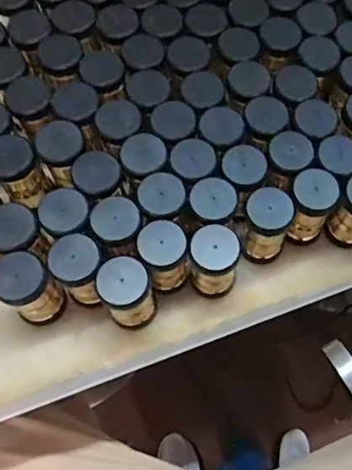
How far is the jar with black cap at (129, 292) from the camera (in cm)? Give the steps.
Endpoints: (127, 256), (127, 328)
Real size ~ 6.5 cm
Apparent size = 328 - 256 = 72 px
Focal length ~ 500 px
Distance = focal length * real size / apparent size = 500 * 6.5 / 72 = 45.1 cm
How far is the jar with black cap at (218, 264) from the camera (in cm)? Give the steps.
Endpoints: (215, 224), (215, 297)
Real size ~ 6.8 cm
Apparent size = 297 - 224 = 73 px
Distance = focal length * real size / apparent size = 500 * 6.8 / 73 = 46.6 cm
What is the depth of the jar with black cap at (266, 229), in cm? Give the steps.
Endpoints: (270, 186), (268, 262)
Real size ~ 7.3 cm
Apparent size = sqrt((270 - 268)**2 + (262 - 186)**2) = 76 px
Distance = focal length * real size / apparent size = 500 * 7.3 / 76 = 48.0 cm
